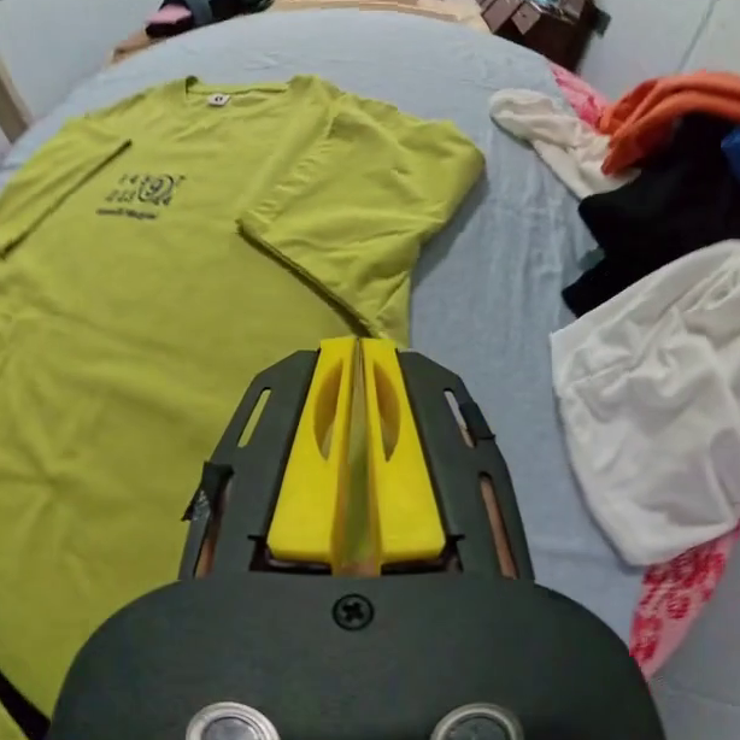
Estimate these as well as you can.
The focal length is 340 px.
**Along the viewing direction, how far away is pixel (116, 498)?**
22.2 cm.

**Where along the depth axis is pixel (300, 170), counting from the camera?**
35.4 cm.

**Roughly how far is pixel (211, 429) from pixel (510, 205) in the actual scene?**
41.0 cm.

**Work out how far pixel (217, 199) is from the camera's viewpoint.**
33.3 cm.

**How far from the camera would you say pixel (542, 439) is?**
27.3 cm.

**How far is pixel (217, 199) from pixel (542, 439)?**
42.2 cm.

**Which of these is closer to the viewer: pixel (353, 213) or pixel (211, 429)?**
Pixel (211, 429).

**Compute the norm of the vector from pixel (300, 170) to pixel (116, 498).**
39.3 cm.

